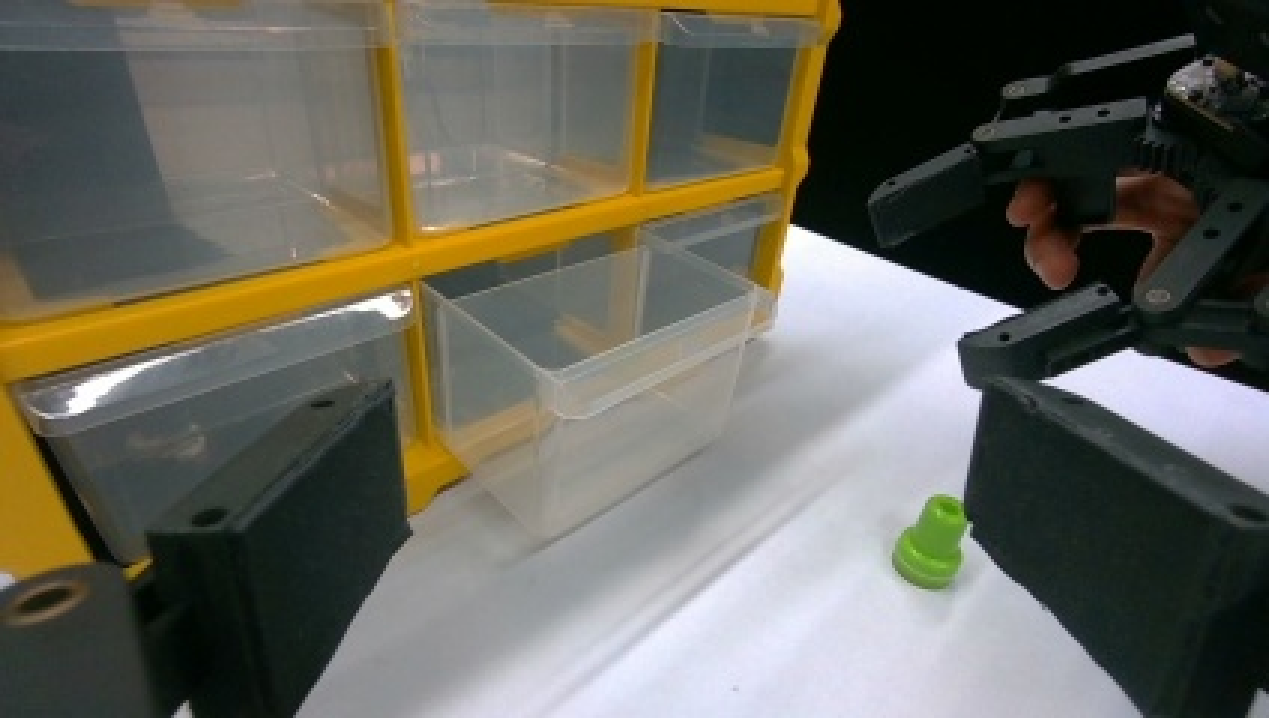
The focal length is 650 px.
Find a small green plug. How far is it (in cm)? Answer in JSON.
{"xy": [932, 542], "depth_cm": 27.2}
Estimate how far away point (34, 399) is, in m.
0.17
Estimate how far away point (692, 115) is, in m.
0.33
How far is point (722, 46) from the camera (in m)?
0.30
